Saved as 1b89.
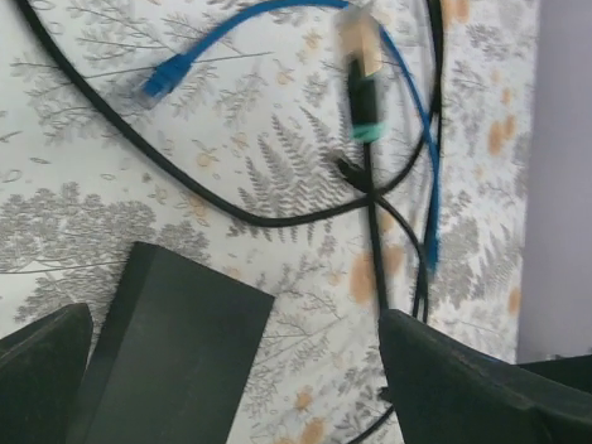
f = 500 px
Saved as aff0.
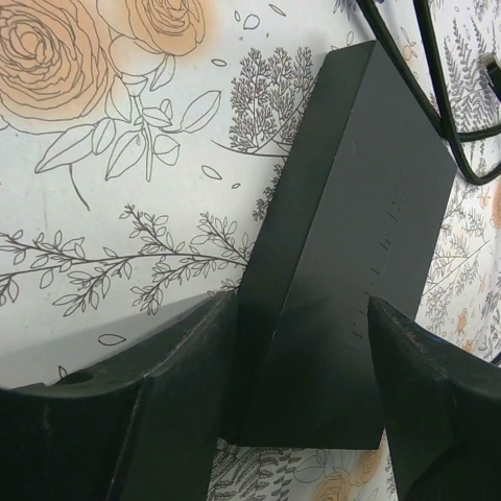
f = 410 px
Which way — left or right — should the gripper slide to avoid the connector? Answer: left
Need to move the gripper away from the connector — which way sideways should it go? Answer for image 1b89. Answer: right
